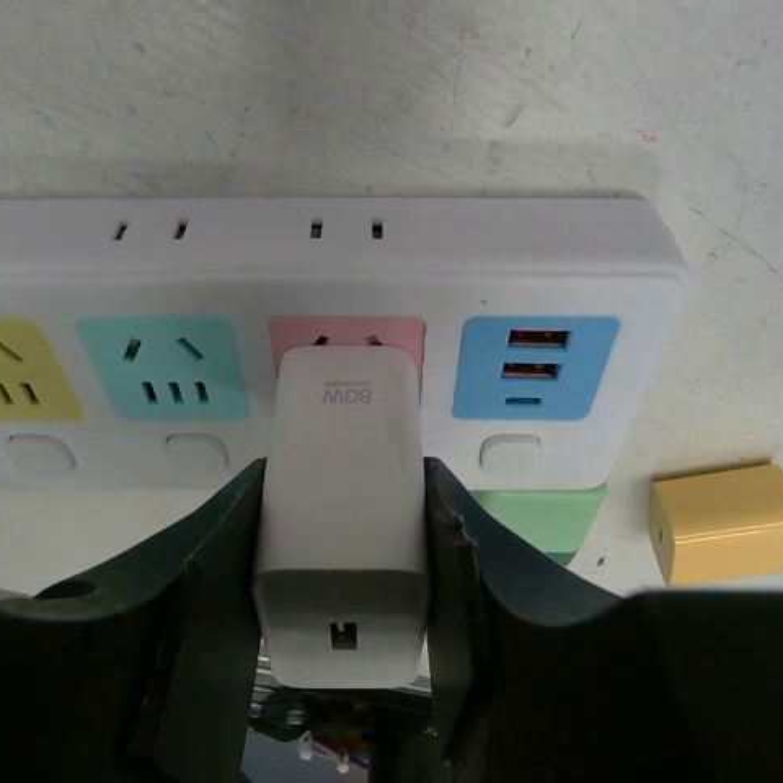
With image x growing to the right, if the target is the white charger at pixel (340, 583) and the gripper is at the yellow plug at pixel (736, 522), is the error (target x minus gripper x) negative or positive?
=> negative
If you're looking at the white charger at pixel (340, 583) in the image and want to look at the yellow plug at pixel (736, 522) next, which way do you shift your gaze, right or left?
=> right
